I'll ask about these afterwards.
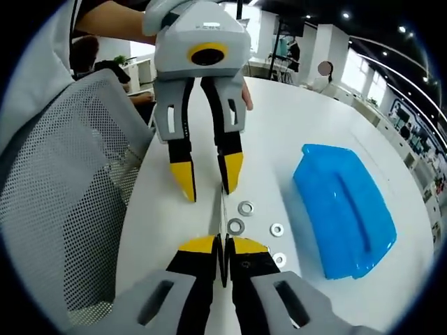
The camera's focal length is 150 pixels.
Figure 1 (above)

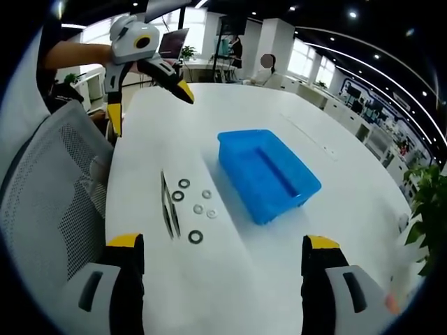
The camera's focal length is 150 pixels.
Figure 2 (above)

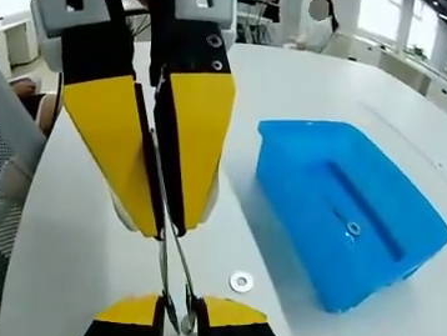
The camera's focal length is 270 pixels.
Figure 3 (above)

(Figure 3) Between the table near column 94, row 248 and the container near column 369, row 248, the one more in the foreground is the table.
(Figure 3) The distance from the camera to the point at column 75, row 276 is 5.7in.
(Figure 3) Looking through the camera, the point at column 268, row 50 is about 31.5in away.
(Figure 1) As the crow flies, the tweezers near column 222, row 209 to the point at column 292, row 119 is 11.9in.
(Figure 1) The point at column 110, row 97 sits 6.2in from the camera.
